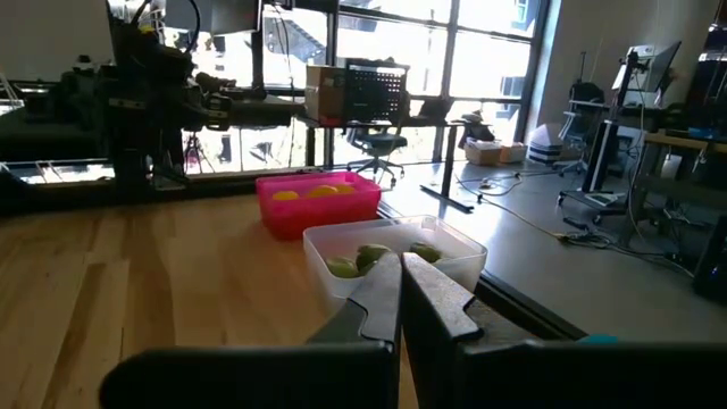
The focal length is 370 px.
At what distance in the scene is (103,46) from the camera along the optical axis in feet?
9.221

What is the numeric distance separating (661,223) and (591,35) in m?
3.005

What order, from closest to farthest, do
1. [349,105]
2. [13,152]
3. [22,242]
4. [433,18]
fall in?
[22,242]
[13,152]
[349,105]
[433,18]

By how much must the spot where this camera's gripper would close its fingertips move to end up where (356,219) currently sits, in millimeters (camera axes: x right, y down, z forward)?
(-33, 5, 490)

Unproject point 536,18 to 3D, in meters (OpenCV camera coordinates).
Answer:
(2.180, -2.445, 4.801)

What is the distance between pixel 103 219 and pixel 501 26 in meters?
5.114

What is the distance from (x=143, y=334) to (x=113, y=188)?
1.379 ft

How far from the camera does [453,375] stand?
0.200 feet

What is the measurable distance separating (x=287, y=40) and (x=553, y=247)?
9.727ft

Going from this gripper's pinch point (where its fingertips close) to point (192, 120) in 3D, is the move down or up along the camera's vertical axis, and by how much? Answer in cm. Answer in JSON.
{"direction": "up", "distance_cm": 13.2}

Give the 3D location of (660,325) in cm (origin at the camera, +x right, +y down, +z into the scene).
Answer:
(146.7, 60.7, 184.8)

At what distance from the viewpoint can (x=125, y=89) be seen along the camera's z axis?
49.0 centimetres

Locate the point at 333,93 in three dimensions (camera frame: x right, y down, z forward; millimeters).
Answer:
(-244, -740, 2448)

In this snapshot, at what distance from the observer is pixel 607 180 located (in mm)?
4026

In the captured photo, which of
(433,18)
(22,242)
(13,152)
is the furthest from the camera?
(433,18)

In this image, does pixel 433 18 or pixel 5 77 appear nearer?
pixel 5 77

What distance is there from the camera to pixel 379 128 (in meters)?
2.676

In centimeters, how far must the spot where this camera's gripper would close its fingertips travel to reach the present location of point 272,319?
30.5

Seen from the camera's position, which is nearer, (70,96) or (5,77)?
(70,96)

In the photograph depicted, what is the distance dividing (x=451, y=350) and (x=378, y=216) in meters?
0.562

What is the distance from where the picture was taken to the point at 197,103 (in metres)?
0.527

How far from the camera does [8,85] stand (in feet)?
8.630

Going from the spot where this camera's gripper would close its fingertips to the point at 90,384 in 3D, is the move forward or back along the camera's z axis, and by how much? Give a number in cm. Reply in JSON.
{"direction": "forward", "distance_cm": 17.7}

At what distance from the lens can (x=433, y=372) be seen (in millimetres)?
72

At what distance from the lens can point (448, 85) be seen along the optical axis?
4593 mm

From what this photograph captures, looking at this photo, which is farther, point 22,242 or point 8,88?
point 8,88

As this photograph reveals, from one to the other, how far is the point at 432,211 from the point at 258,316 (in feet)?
9.504
